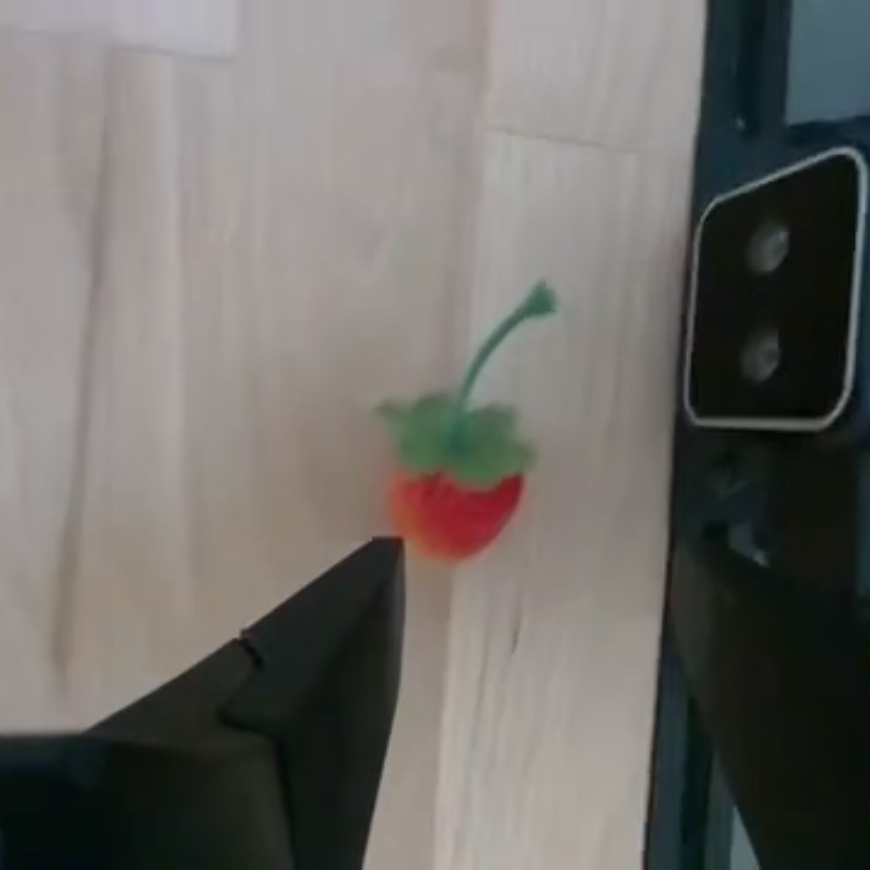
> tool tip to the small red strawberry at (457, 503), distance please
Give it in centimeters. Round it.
3
